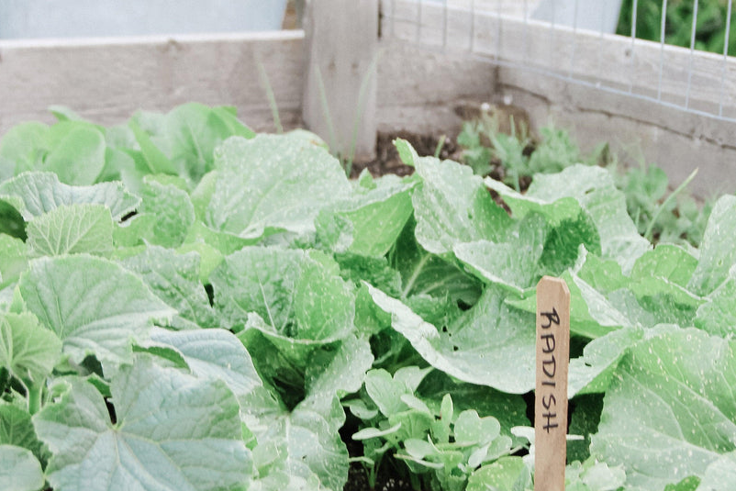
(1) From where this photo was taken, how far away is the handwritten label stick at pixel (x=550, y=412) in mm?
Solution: 668 mm
